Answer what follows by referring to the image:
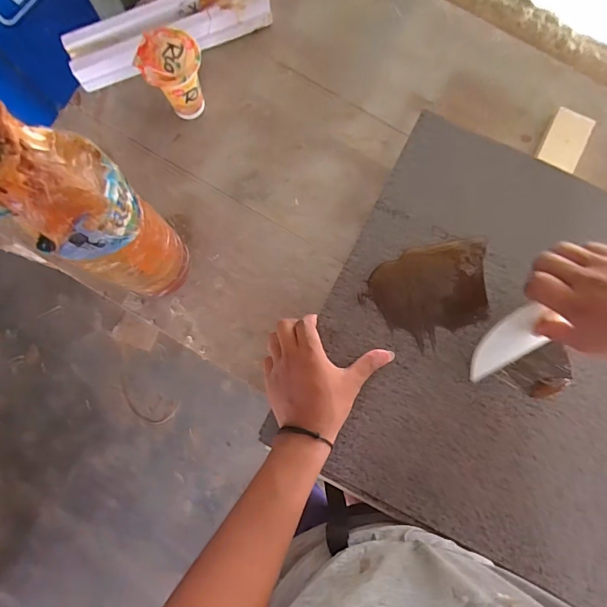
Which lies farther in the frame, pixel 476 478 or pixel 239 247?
pixel 239 247

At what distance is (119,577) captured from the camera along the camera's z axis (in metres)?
1.24

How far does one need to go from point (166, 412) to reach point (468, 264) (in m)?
1.13

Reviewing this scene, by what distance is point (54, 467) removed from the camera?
1.26 metres

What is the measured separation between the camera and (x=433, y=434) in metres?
0.44

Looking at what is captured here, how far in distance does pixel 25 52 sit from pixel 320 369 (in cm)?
105.2

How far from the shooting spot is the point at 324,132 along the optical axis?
1.766 feet

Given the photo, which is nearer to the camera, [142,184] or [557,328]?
[557,328]

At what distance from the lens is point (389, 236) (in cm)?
45.9

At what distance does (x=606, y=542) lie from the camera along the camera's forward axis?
0.42 metres

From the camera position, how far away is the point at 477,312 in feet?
1.48

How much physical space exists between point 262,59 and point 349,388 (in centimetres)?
47.0

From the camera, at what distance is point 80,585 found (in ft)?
4.06

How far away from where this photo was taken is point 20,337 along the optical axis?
4.427 feet

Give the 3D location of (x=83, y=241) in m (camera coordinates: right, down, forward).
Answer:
(-0.154, -0.043, 0.283)

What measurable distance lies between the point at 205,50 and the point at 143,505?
4.130ft

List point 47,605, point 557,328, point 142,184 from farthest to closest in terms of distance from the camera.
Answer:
point 47,605, point 142,184, point 557,328

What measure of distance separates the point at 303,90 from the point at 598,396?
0.53 meters

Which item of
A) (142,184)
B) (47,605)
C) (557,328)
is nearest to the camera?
(557,328)

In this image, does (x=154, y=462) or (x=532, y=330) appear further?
(x=154, y=462)

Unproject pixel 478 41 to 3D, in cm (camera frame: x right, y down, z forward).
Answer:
(23.5, -35.0, 53.8)

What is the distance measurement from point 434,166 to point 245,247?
10.04 inches

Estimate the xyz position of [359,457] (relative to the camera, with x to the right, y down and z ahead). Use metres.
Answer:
(0.060, 0.165, 0.431)
